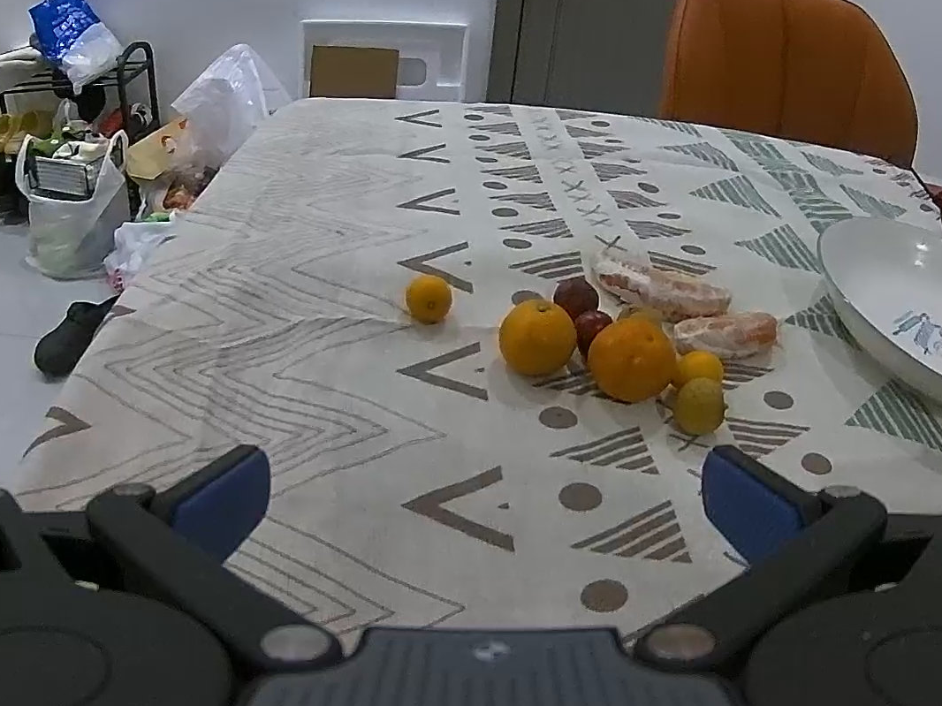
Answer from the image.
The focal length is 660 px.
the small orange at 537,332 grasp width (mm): 36
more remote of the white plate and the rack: rack
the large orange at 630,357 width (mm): 42
